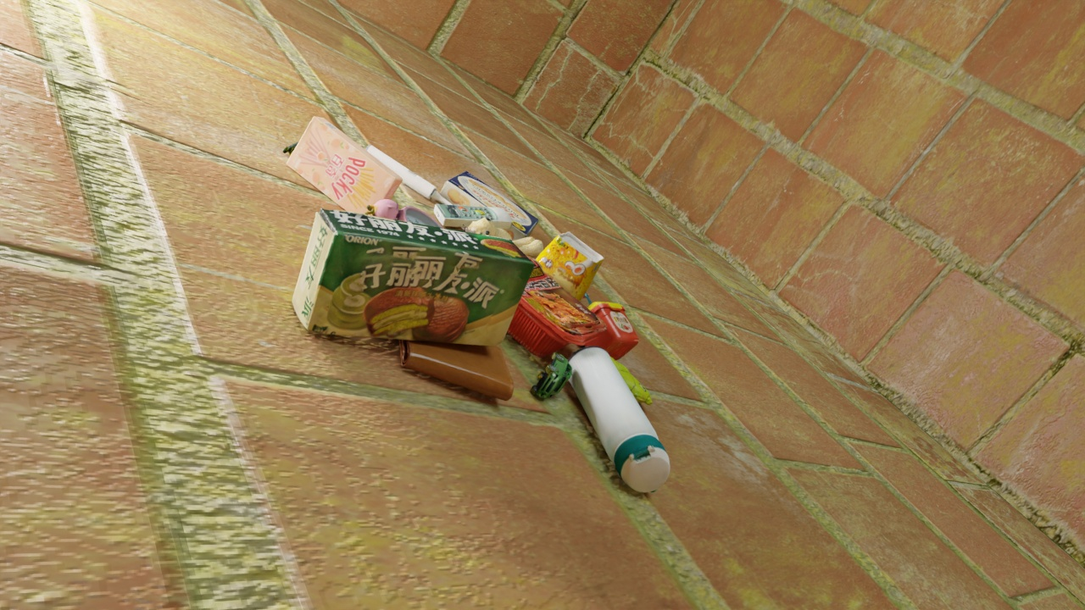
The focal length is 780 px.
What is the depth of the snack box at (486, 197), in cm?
151.3
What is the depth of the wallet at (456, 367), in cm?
89.3
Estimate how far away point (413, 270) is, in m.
0.805
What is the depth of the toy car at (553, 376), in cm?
99.8
